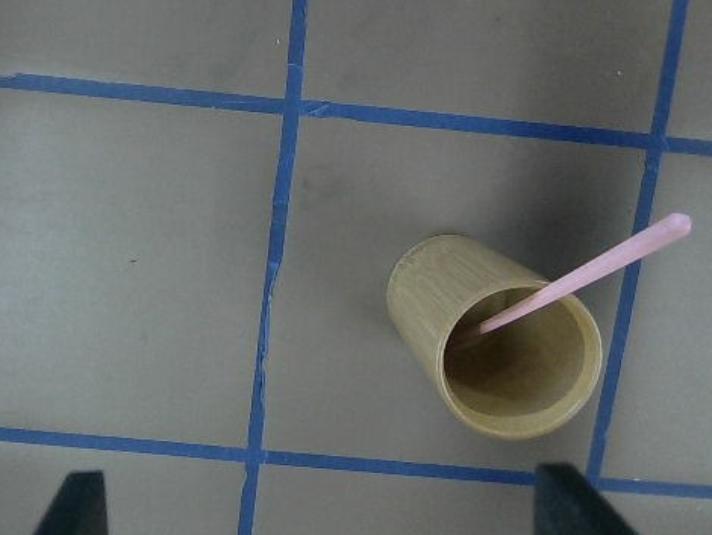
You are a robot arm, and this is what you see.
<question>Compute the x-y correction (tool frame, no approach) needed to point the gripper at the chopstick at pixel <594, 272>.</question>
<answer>Right by 12.7 cm, up by 2.4 cm</answer>
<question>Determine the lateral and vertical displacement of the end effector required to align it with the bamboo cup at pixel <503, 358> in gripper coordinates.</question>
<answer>Right by 13.4 cm, down by 5.1 cm</answer>
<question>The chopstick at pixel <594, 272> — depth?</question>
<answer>~29.6 cm</answer>
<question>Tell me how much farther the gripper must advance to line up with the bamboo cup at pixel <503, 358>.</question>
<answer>~26.8 cm</answer>
